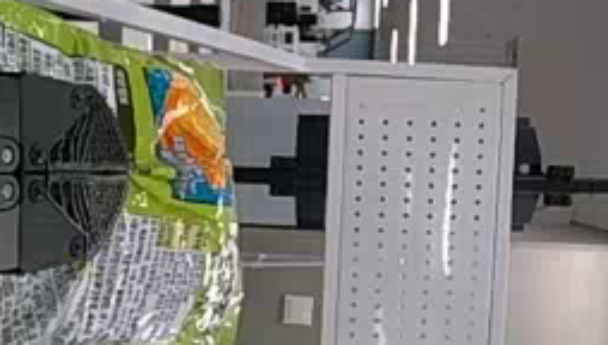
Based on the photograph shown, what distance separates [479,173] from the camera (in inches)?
21.49

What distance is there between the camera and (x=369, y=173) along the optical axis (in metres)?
0.542

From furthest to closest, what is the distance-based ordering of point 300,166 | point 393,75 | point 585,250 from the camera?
point 585,250
point 300,166
point 393,75

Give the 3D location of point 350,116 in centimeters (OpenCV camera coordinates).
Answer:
(4.8, -5.8, 53.9)

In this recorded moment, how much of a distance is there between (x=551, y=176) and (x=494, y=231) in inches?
39.42

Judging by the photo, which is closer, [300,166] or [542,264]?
[300,166]

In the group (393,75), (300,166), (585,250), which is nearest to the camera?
(393,75)

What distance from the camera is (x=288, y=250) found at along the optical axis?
2.274 metres

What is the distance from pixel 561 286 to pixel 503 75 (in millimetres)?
1963

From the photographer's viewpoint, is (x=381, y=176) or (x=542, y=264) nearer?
(x=381, y=176)

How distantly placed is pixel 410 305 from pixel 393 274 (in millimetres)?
38

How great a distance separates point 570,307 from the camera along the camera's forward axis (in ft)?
7.197

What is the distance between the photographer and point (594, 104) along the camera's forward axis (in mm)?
2878

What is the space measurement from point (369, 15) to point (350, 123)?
754.0 cm

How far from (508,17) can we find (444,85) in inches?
161.86

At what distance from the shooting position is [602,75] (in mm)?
2831

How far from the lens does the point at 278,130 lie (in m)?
2.522

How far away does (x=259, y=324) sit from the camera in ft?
7.455

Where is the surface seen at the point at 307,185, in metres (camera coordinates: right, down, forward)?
(0.010, 0.037, 1.460)

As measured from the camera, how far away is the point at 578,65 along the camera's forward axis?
3.082 metres

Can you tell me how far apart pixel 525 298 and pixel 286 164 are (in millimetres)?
1362

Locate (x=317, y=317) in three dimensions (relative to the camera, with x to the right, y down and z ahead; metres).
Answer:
(0.057, 0.626, 2.238)
